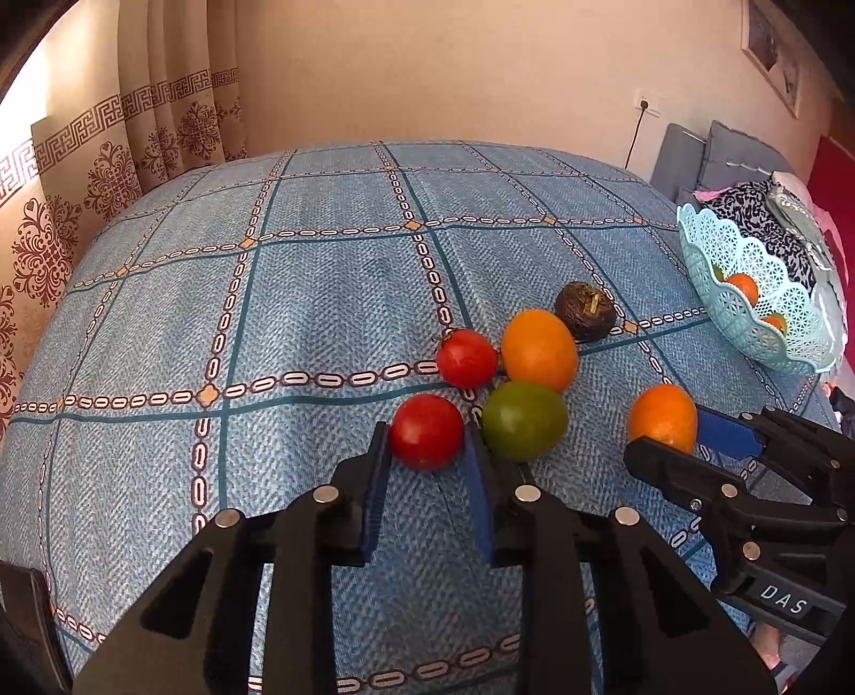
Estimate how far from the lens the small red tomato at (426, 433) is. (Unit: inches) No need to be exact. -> 4 in
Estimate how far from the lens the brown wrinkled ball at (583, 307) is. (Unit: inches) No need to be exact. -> 7 in
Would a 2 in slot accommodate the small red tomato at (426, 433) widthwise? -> yep
